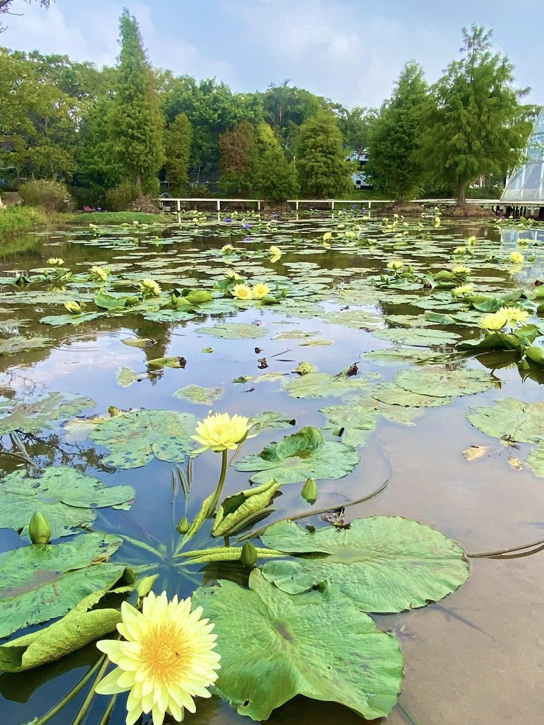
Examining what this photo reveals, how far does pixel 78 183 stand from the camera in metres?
29.1

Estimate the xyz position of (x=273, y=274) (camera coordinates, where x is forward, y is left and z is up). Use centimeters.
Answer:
(566, -2, 95)

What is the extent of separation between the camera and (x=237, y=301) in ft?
14.3

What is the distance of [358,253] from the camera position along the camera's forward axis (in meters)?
7.99

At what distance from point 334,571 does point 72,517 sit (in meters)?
0.72

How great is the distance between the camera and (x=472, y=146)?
689 inches

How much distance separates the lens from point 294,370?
2663 mm

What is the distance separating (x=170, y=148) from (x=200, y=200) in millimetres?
7282

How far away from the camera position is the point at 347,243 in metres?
9.49

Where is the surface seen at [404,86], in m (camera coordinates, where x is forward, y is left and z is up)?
(22.87, -5.86, 12.13)

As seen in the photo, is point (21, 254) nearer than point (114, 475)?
No

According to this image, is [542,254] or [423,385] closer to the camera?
[423,385]

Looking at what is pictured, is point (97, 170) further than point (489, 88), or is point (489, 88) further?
point (97, 170)

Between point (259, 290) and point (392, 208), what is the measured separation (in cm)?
2010

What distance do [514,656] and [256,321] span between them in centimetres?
299

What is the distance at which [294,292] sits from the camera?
475 centimetres

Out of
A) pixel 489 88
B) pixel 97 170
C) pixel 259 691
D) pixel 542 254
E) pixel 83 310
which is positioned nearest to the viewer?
pixel 259 691

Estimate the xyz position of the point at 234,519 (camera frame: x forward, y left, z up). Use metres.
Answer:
(1.29, 0.09, -0.39)

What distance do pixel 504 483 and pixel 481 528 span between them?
27 cm

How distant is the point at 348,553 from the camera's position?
1249mm

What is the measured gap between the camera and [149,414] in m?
2.05

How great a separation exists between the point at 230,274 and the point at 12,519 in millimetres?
3069

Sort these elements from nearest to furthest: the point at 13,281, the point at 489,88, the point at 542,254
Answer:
the point at 13,281
the point at 542,254
the point at 489,88
